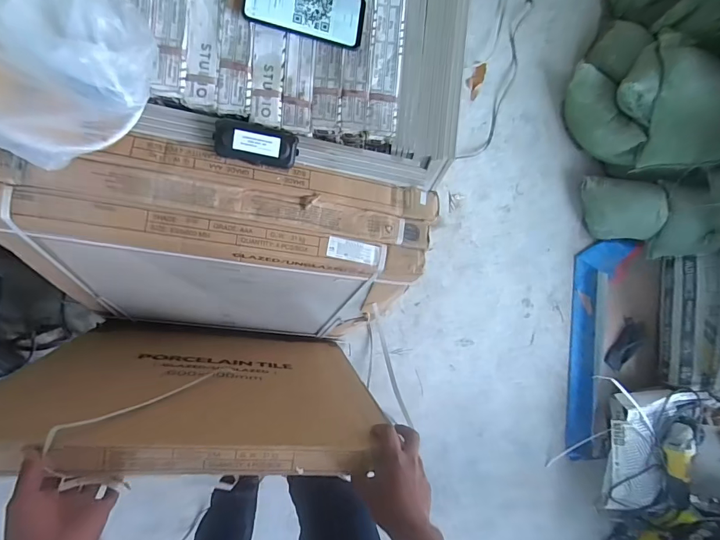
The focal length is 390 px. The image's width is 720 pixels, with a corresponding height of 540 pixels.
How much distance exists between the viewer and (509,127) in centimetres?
126.6

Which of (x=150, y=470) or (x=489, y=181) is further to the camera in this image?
(x=489, y=181)

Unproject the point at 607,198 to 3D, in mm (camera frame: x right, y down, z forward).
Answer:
(827, -238, 1309)

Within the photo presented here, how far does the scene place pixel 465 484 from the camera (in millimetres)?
1294

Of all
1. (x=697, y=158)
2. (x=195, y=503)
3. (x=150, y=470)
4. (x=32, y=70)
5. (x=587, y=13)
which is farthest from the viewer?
(x=587, y=13)

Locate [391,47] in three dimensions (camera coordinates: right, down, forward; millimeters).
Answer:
(46, -325, 573)

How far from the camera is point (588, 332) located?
1.358m

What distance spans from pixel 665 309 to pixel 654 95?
29.00 inches

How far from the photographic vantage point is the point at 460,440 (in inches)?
50.81

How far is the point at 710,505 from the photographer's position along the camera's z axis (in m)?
1.329

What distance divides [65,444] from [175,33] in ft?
1.720

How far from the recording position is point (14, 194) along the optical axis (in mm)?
475

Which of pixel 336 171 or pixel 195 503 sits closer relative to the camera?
pixel 336 171

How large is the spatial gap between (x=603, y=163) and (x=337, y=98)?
117.4 cm

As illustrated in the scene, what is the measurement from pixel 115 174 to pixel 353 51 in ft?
1.182

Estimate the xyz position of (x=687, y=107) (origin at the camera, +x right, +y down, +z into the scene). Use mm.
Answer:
(949, -471, 1134)

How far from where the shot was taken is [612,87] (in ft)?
4.023

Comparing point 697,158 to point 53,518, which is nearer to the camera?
point 53,518

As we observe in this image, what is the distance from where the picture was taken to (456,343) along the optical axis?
4.086 ft

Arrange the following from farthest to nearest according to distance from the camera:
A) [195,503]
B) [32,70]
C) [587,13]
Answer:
[587,13], [195,503], [32,70]

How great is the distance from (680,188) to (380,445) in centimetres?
130.0

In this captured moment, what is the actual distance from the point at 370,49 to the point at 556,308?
1119 millimetres

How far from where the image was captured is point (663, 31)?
1233mm
